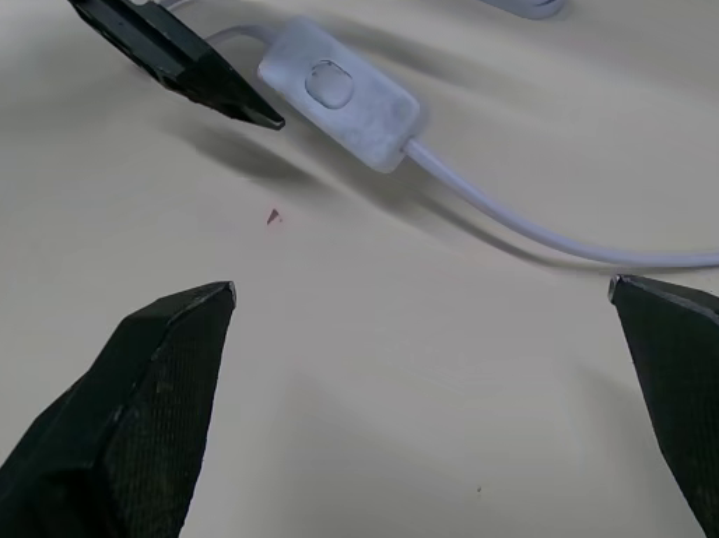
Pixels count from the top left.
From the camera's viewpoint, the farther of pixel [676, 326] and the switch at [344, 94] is the switch at [344, 94].
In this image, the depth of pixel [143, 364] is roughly 6.8 centimeters.
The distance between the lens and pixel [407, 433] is 13.8 centimeters.
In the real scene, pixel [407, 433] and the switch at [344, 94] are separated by 10.3 centimeters, point to point.
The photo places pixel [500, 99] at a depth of 22.7 centimeters.
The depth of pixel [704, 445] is 7.4 centimeters.
